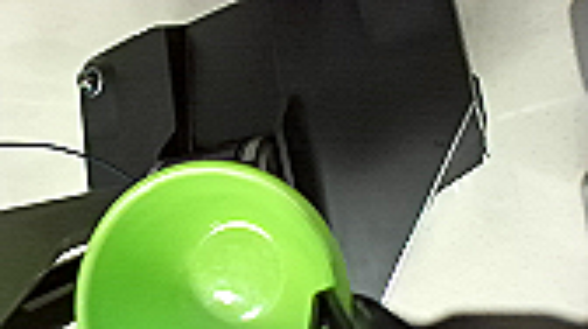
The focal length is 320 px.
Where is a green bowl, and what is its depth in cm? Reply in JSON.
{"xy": [211, 253], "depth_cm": 18.3}
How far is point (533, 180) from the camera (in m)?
0.596
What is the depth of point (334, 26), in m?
0.411
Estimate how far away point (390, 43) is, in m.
0.388
